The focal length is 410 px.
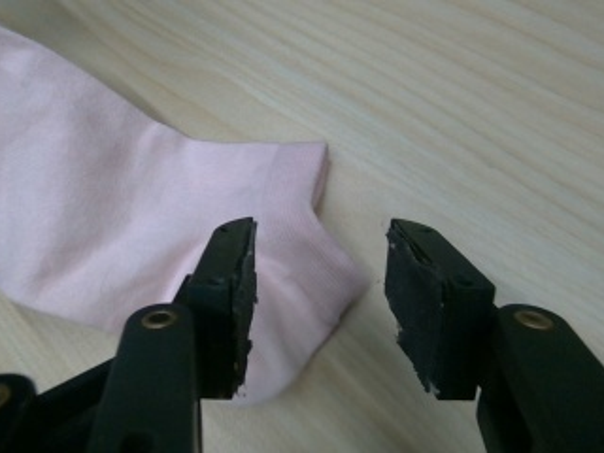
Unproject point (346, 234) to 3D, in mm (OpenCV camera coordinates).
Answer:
(15, 3, 141)

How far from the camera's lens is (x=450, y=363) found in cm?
7.4

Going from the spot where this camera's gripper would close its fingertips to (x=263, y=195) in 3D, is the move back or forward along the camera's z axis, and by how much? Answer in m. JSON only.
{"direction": "forward", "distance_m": 0.033}

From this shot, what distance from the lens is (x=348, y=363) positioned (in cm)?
12.8

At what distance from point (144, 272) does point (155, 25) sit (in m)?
0.121

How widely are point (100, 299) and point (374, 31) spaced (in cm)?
14.9

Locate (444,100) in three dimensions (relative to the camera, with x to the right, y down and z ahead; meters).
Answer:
(0.053, -0.047, 0.155)

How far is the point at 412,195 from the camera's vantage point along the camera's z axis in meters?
0.144

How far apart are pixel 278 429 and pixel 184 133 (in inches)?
4.51

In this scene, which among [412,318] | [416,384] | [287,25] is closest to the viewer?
[412,318]

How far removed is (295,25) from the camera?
0.176 m

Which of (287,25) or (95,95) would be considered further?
(287,25)

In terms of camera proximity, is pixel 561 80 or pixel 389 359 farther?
pixel 561 80

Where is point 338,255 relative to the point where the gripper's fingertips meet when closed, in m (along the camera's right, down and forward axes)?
(0.008, 0.001, 0.026)

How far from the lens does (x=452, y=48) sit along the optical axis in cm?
16.2

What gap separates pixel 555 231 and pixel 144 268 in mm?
134

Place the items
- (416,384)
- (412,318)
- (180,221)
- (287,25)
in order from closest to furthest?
1. (412,318)
2. (416,384)
3. (180,221)
4. (287,25)

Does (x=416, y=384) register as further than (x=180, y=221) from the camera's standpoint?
No

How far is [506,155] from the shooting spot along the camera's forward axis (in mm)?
145

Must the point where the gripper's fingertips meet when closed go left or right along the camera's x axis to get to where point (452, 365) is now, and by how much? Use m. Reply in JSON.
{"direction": "right", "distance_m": 0.023}

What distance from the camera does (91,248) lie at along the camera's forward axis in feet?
0.469

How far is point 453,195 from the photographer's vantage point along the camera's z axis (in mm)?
142

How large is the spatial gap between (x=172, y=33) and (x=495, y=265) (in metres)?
0.164

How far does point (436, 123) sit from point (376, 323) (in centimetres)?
7.6

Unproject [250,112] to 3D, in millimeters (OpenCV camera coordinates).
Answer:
(-21, -46, 163)

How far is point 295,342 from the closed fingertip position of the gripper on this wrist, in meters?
0.035

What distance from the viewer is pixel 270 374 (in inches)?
5.07
